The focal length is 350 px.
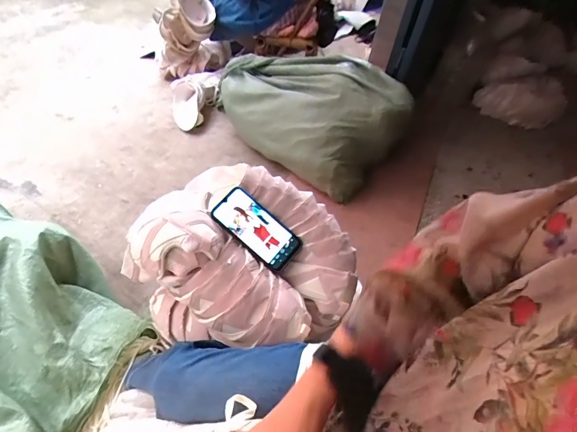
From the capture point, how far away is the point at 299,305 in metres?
0.596

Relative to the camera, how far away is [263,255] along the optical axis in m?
0.632

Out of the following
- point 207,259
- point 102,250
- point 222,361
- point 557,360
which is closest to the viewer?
point 557,360

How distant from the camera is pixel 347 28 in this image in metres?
2.543

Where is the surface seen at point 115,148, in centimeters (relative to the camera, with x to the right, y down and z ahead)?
(-73.2, -28.7, 147.3)

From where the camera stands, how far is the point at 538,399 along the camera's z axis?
0.186 m

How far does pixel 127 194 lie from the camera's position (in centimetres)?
129.3

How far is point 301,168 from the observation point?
4.057 ft

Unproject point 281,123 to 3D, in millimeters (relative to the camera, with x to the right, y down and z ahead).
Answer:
(-24, -326, 1228)

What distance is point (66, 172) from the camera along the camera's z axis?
53.26 inches

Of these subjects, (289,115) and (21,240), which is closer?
(21,240)

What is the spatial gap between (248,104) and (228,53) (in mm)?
932

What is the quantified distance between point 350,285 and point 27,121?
1701 millimetres

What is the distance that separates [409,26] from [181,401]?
124.0 cm

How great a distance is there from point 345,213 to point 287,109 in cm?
42.5

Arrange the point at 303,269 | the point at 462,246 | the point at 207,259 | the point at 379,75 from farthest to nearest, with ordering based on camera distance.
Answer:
the point at 379,75 > the point at 303,269 > the point at 207,259 > the point at 462,246

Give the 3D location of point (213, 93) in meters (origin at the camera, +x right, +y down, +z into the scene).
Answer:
(-0.364, -0.593, 1.688)

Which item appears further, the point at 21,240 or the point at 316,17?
the point at 316,17

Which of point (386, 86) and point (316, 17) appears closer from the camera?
point (386, 86)

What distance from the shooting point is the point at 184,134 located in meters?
1.553

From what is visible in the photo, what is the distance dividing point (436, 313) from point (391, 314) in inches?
1.75

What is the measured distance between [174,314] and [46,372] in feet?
0.883

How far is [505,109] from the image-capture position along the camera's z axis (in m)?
1.761
